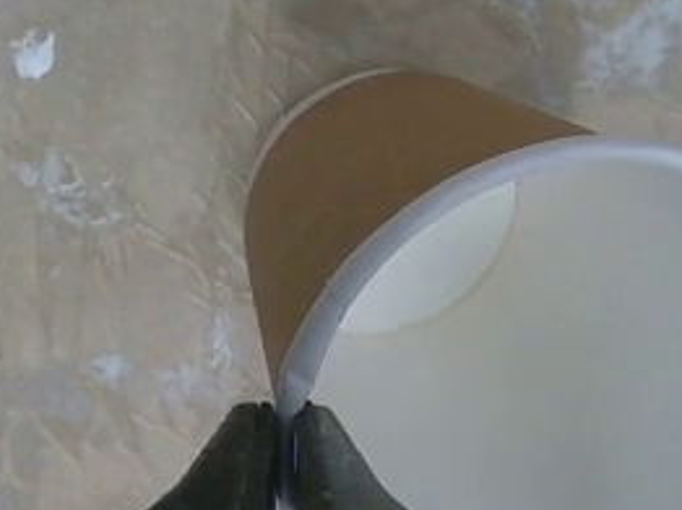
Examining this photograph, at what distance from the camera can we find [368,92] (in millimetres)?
208

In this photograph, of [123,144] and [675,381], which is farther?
[123,144]

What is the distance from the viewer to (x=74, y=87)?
21.5cm

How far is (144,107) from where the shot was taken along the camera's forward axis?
219 millimetres

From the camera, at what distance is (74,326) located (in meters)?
0.24

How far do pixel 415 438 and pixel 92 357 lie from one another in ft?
0.28

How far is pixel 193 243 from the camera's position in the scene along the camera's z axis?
0.23 meters

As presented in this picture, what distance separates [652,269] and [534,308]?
0.04 meters

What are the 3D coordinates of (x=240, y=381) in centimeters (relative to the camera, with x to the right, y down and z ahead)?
(-2.5, 3.1, 25.3)

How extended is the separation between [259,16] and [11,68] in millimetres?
52

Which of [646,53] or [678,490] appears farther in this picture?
[646,53]

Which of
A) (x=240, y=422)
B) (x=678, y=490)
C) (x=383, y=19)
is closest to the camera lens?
(x=240, y=422)

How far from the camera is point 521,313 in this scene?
22.2cm

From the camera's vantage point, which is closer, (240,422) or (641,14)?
(240,422)

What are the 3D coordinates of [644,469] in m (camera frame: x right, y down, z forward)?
(0.053, 0.038, 0.181)

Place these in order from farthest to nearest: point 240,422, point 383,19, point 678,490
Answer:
point 383,19 → point 678,490 → point 240,422

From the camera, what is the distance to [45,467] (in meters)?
0.26

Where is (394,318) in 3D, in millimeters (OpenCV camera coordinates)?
(12, 15, 241)

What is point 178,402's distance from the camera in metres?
0.25

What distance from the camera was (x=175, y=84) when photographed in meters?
0.22

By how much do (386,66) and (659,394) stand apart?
90mm

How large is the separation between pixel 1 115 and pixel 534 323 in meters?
0.12

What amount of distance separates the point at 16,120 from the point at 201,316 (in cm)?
6.2
